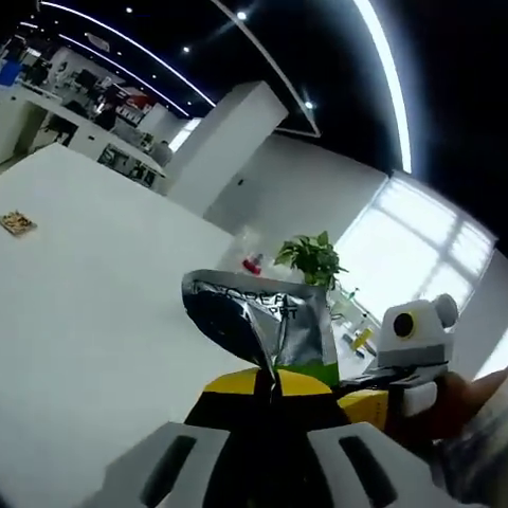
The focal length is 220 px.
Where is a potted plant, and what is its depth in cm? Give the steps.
Location: (309, 259)
Edge pixels: (288, 240), (341, 272)
Size in pixels = √((341 − 288)² + (272 − 240)²) = 62 px
True size ≈ 36.0 cm
Depth = focal length × true size / size in pixels = 220 × 36.0 / 62 = 127.7 cm
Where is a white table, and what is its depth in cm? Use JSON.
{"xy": [74, 307], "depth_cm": 19.6}
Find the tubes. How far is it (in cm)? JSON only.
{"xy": [252, 260], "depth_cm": 44.0}
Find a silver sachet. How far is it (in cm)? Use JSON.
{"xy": [259, 318], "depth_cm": 12.0}
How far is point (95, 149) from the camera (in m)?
1.44
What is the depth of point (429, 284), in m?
2.06
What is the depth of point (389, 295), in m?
2.26
